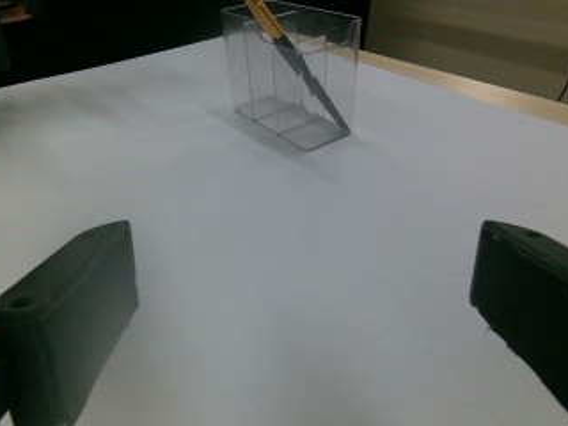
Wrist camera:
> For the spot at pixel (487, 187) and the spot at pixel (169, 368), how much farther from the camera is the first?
10.4 centimetres
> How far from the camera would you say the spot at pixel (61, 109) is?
44.7 centimetres
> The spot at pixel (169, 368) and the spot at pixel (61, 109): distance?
38.9 centimetres
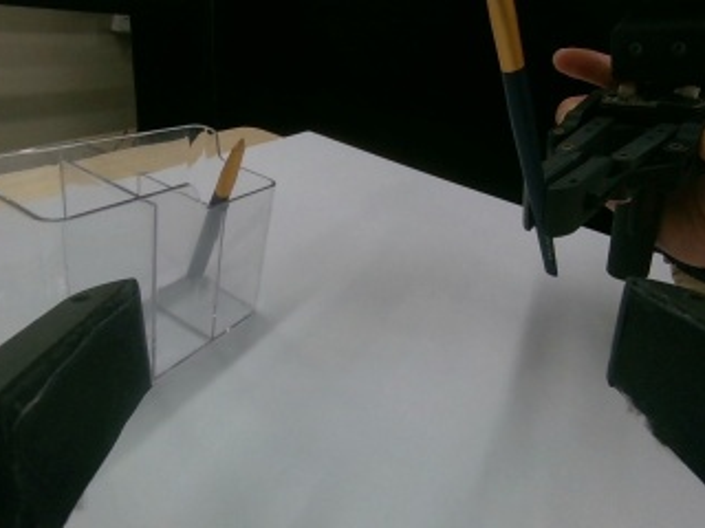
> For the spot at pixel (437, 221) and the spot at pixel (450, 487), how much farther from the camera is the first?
26.6 centimetres
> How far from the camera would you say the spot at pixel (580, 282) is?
42.9 centimetres
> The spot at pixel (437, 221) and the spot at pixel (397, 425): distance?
27.9 centimetres
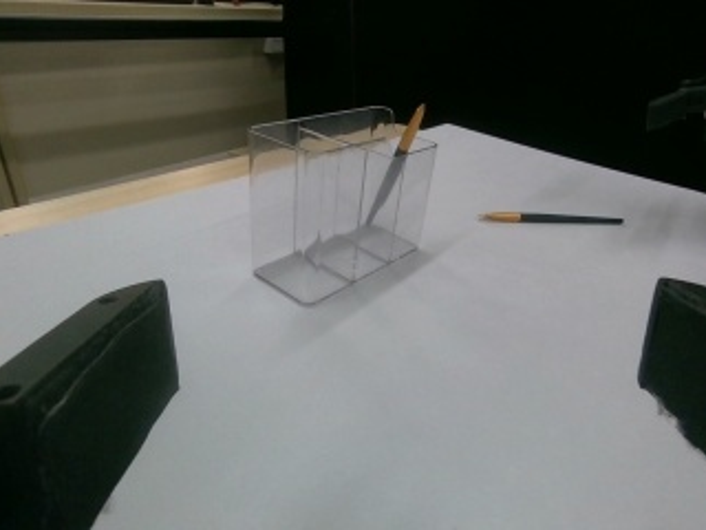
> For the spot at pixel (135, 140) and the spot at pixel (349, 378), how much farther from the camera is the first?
127.8 centimetres
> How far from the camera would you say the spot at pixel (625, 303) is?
34.0 centimetres
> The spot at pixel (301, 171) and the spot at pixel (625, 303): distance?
25.0 centimetres
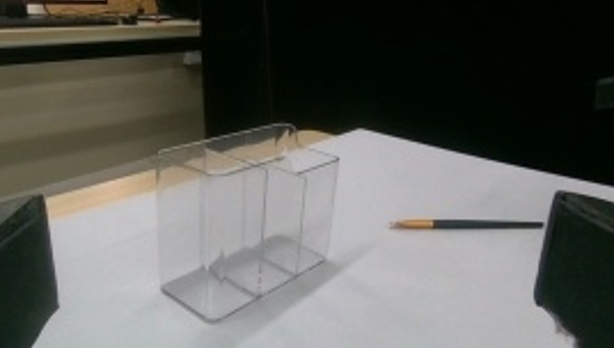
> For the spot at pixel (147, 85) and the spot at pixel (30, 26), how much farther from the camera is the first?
27.3 centimetres
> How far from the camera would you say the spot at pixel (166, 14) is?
213.3 centimetres
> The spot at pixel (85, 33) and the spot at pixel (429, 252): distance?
138.3 centimetres
